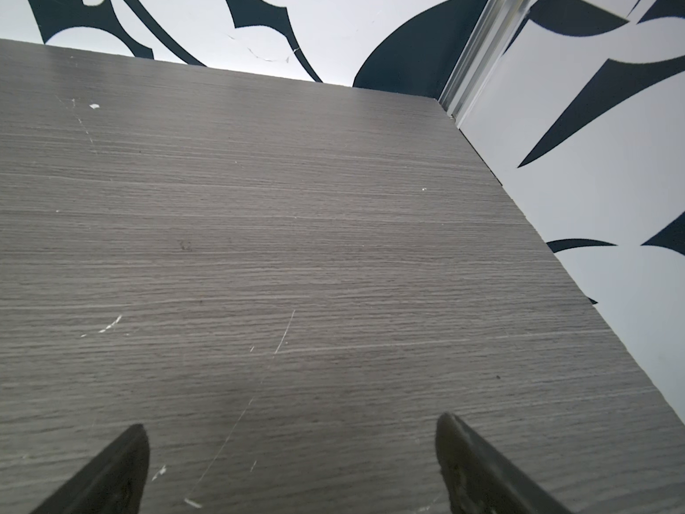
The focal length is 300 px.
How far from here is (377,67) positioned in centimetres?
41.5

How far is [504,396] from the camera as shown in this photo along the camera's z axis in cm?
19.2

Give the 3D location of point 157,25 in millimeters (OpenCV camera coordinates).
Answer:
(-217, -254, 317)

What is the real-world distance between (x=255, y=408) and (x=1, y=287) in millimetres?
149

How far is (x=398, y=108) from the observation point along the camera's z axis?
1.319 ft

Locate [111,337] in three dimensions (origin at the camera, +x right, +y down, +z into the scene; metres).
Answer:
(-0.119, 0.039, 0.138)

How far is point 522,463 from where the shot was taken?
17.0 centimetres

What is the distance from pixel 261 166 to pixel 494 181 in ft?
0.846

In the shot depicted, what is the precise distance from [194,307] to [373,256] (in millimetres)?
129

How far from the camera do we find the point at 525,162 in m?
0.377

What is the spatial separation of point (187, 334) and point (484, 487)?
0.456ft

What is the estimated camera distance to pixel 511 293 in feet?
0.823

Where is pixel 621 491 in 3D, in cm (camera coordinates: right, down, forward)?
(14.3, 11.5, 17.9)

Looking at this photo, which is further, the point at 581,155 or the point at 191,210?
the point at 581,155

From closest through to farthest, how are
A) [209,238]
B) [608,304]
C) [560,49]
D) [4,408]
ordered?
[4,408]
[209,238]
[608,304]
[560,49]

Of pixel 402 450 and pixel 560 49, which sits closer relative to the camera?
pixel 402 450

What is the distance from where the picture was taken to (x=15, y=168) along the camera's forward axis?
17.9 cm

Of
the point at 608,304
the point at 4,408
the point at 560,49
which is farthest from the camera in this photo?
the point at 560,49

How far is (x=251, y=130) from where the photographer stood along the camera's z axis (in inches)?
11.21

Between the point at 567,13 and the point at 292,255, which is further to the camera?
the point at 567,13

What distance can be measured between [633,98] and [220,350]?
0.376m

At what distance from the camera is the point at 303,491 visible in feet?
0.426

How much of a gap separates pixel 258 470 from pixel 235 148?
9.14 inches
